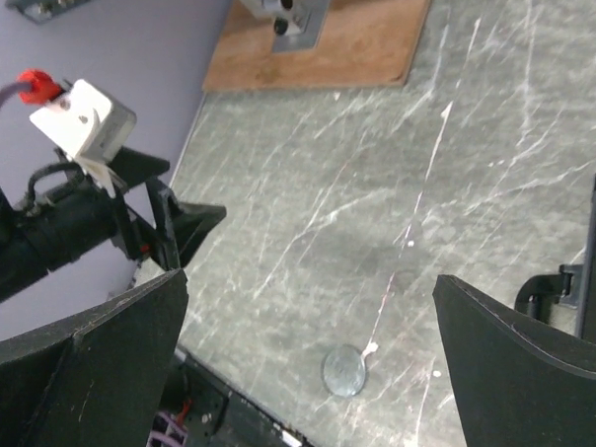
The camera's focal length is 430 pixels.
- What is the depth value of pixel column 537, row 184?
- 16.2 inches
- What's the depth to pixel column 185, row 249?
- 15.5 inches
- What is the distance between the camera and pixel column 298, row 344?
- 21.4 inches
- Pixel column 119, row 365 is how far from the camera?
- 4.1 inches
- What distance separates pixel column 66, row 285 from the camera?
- 31.4 inches
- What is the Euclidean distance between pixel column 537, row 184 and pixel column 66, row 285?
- 30.6 inches
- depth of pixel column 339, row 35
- 24.9 inches
